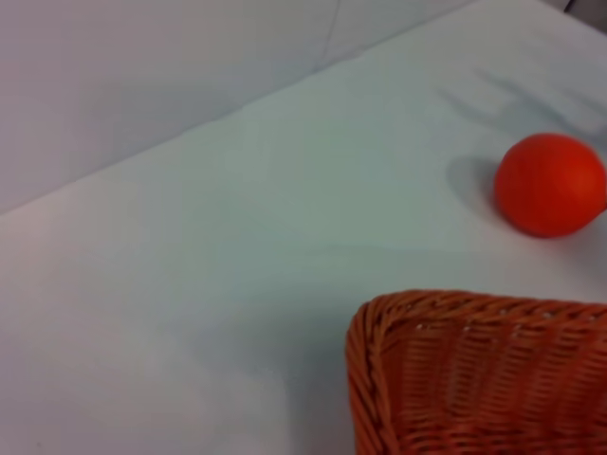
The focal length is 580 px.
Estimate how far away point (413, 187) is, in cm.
45.9
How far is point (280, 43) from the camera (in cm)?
46.1
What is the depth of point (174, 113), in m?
0.420
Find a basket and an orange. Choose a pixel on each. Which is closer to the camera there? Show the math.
Basket: pixel (458, 372), depth ≈ 29.9 cm
Orange: pixel (551, 180), depth ≈ 41.1 cm
Compare the depths: 29.9 < 41.1
Answer: basket
